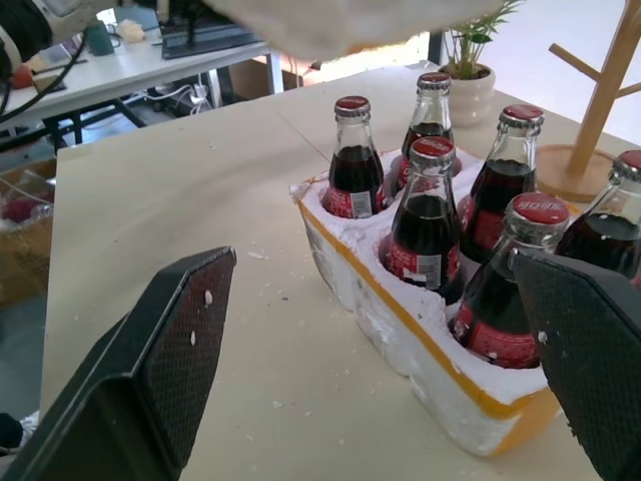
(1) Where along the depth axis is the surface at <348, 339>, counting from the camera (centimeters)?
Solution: Roughly 35.6 cm.
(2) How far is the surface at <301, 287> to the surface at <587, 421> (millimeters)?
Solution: Roughly 344 mm.
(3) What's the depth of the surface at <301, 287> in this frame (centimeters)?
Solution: Roughly 40.9 cm.
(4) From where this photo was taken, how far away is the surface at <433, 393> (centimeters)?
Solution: Roughly 26.7 cm.
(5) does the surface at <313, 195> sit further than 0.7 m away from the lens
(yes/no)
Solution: No.
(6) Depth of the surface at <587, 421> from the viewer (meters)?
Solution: Roughly 0.071 m.
